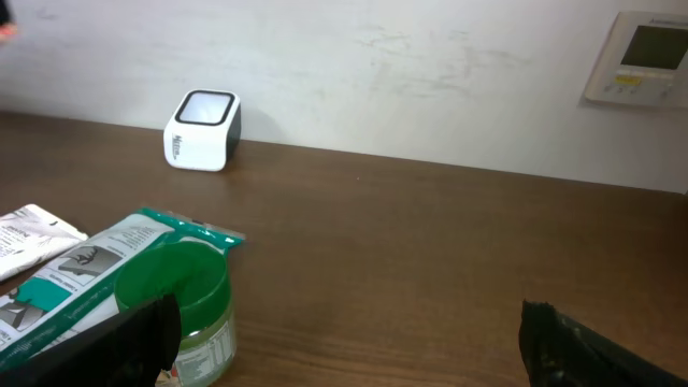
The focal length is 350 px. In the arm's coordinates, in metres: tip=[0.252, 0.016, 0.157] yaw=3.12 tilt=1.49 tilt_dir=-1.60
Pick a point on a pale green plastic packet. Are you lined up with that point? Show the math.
Pale green plastic packet: at (46, 306)
Spot straight below the gripper: below the picture
Gap right in the picture ≈ -0.217 m
Gap up in the picture ≈ 0.121 m
Picture right, in the arm's axes = (cos(yaw), sin(yaw)) = (cos(3.12), sin(3.12)) = (-1.000, 0.022)
Picture up, in the arm's axes = (-sin(yaw), cos(yaw)) = (-0.022, -1.000)
Move = gap right × picture right + gap up × picture up = -0.217 × (-1.000, 0.022) + 0.121 × (-0.022, -1.000) = (0.214, -0.126) m
Target = tip + move = (0.252, 0.016) + (0.214, -0.126) = (0.466, -0.110) m
Distance to move = √(0.214² + (-0.126)²) = 0.248 m
Lined up (within 0.02 m)? 0.248 ≥ 0.02, so no
